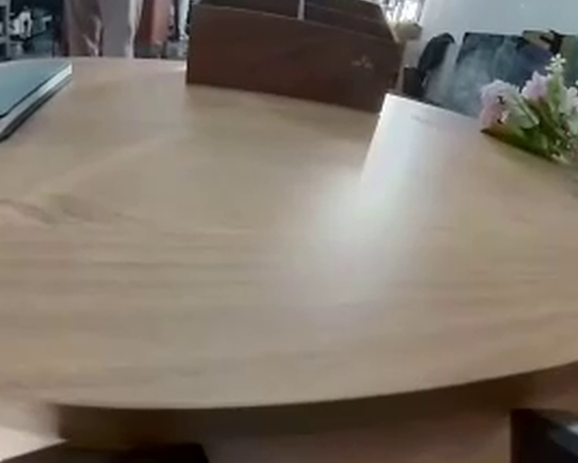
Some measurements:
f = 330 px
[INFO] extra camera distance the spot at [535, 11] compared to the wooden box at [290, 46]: 1222 mm
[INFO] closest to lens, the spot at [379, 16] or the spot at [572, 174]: The spot at [572, 174]
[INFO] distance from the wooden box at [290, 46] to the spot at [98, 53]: 1542 mm
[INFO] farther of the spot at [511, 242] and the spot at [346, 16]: The spot at [346, 16]
